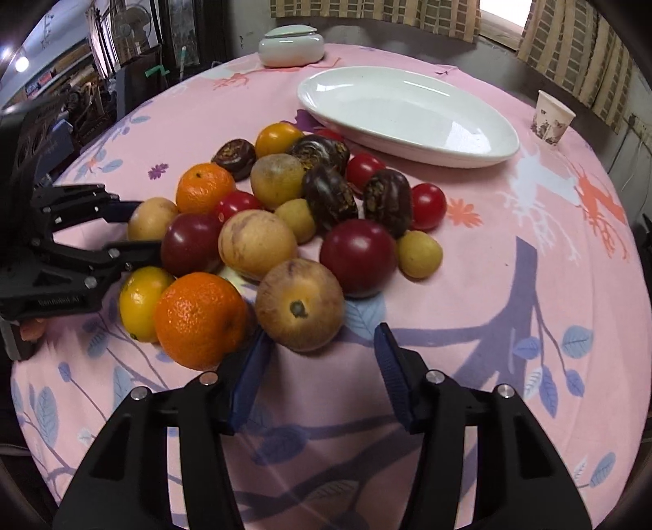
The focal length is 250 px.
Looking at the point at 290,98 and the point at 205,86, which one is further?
the point at 205,86

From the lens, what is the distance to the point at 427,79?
27.4 centimetres

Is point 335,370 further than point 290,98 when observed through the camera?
No

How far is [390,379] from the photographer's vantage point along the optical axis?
0.09m

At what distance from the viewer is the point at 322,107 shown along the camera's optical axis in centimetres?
23.9

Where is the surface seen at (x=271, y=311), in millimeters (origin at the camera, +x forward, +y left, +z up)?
(99, 21, -18)

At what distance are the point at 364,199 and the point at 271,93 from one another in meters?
0.27

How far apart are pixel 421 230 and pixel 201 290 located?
0.14 metres

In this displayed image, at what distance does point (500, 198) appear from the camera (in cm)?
17.9

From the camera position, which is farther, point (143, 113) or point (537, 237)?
point (143, 113)

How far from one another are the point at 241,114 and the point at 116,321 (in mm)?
267

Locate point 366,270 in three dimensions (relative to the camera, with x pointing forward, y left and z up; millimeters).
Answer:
(114, -20, -2)

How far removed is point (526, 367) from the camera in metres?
0.11

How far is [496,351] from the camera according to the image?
0.11 metres

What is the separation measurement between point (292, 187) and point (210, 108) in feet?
0.86

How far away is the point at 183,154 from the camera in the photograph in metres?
0.22

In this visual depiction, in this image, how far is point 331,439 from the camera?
9.8cm
